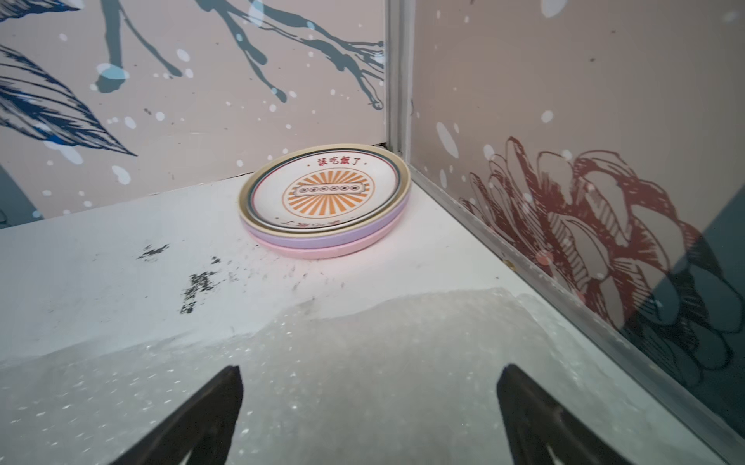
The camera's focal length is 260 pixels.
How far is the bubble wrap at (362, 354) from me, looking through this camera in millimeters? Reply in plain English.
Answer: The z-distance from the camera to the bubble wrap at (362, 354) is 194 mm.
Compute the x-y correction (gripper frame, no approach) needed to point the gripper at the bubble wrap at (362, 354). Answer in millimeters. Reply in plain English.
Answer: In the gripper's frame, pointing the fingers straight at the bubble wrap at (362, 354) calls for a shift of 7 mm to the left and 76 mm down.
